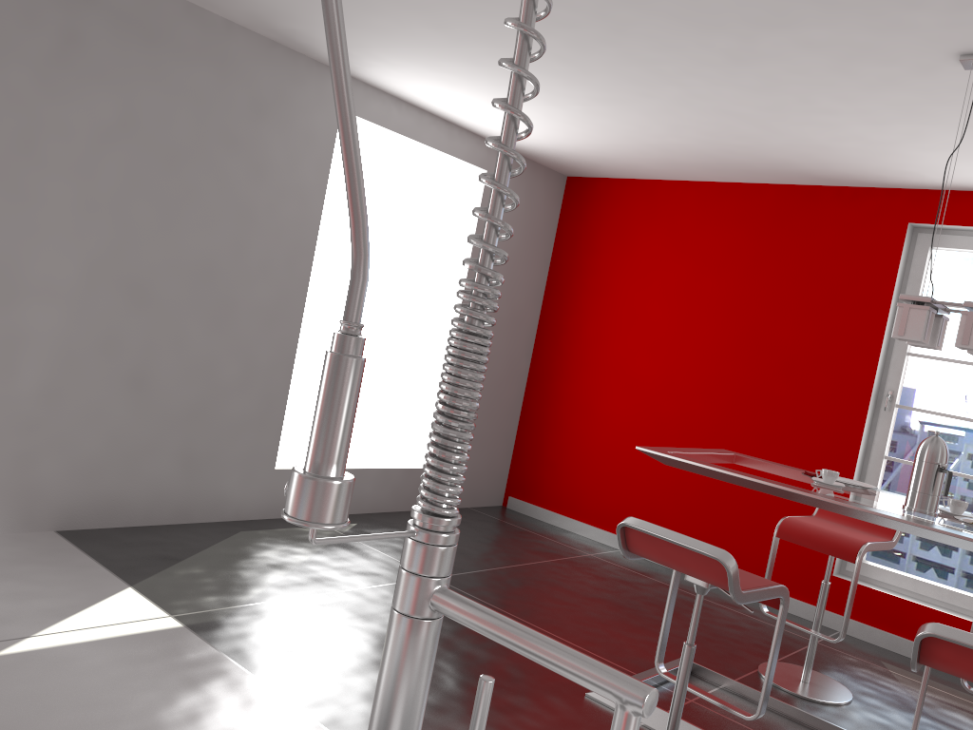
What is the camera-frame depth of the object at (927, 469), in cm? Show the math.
Edge pixels: (937, 432), (919, 514)
Physical size across the view ≈ 29.0 cm
Apparent size = √((937 - 919)² + (514 - 432)²) = 84 px
Focal length ≈ 840 px
Distance = focal length × physical size / apparent size = 840 × 29.0 / 84 = 290.0 cm
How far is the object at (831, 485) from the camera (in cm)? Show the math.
Edge pixels: (812, 480), (845, 487)
Physical size across the view ≈ 13.0 cm
Apparent size = √((845 - 812)² + (487 - 480)²) = 34 px
Distance = focal length × physical size / apparent size = 840 × 13.0 / 34 = 321.2 cm
